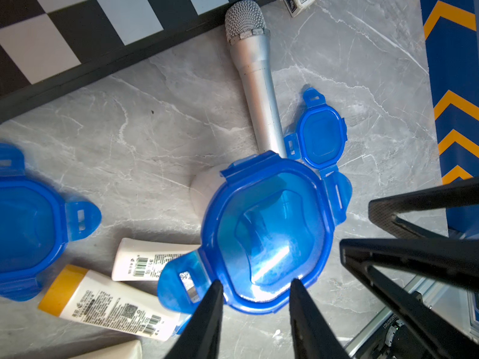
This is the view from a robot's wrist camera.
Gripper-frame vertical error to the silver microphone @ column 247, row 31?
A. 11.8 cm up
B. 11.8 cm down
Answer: A
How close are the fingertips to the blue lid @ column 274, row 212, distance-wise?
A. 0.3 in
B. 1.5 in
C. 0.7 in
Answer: B
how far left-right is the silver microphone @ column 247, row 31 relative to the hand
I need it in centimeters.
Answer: 1.0 cm left
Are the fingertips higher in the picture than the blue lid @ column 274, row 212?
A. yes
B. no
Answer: B
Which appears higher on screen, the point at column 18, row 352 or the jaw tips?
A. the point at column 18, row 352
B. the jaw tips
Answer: B
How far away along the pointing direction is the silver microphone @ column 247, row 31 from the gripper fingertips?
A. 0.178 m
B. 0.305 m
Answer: A
